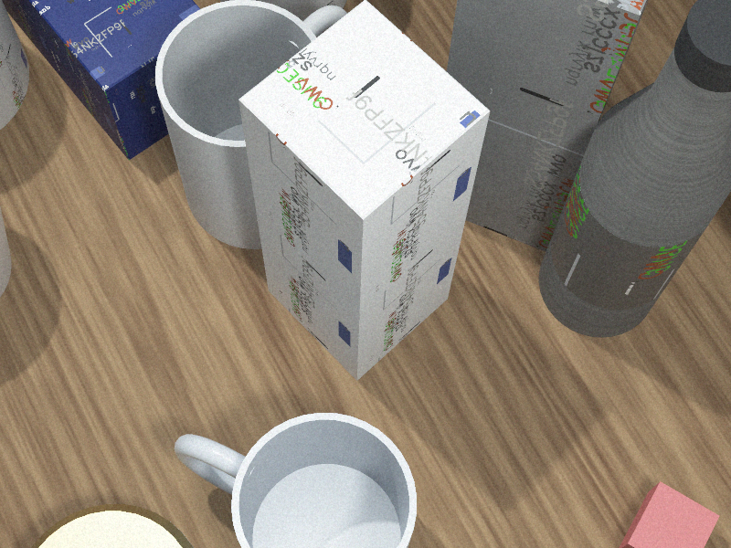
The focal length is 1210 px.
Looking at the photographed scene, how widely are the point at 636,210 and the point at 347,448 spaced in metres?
0.17

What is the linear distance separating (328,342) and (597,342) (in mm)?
136

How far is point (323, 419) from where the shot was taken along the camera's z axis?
502mm

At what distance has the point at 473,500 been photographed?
57.5 centimetres

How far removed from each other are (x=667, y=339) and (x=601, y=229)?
125mm

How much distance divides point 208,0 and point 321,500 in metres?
0.29

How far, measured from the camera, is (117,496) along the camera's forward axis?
22.55 inches

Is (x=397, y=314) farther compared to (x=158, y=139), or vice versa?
(x=158, y=139)

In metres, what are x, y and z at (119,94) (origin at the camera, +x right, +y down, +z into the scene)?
(-0.119, -0.087, 0.584)

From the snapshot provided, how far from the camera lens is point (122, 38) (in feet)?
1.92

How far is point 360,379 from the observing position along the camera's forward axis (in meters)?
0.60

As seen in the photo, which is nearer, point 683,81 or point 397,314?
point 683,81

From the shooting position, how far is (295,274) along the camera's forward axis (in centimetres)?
54.6

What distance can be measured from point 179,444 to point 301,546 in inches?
3.35

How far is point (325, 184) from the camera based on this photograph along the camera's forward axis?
42.4 cm

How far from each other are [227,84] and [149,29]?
0.05 m

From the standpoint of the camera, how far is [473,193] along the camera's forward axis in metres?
0.60

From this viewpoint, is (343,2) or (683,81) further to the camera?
(343,2)

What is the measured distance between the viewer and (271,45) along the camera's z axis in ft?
1.88

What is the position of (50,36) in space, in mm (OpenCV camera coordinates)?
(-157, -119, 603)

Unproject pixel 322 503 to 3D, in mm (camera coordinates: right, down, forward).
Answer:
(-20, 108, 569)

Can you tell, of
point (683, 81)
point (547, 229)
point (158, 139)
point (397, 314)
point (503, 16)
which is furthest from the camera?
point (158, 139)

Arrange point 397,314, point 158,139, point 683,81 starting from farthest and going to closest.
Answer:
1. point 158,139
2. point 397,314
3. point 683,81
